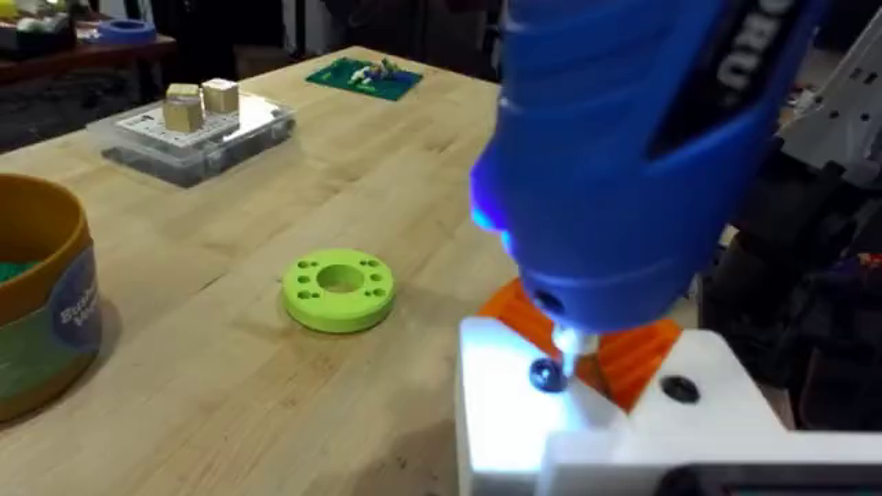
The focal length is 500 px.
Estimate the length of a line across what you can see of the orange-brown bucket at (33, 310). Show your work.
Physical span ≈ 13.5 cm
Opposite edges: (51, 182), (51, 400)
Apparent span = 400 - 182 = 218 px
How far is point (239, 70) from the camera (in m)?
2.170
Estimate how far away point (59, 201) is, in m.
0.321
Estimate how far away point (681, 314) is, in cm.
46.3
